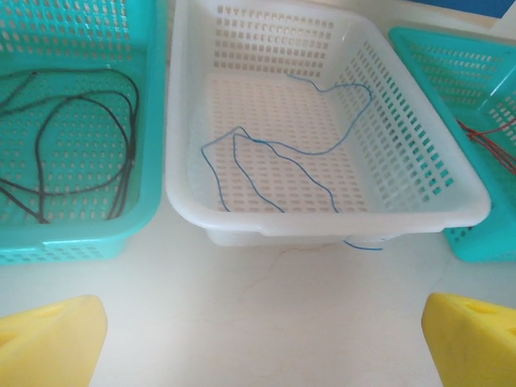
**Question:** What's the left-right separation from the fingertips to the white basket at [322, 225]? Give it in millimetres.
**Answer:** 41 right

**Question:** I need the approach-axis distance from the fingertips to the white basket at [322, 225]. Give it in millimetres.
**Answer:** 115

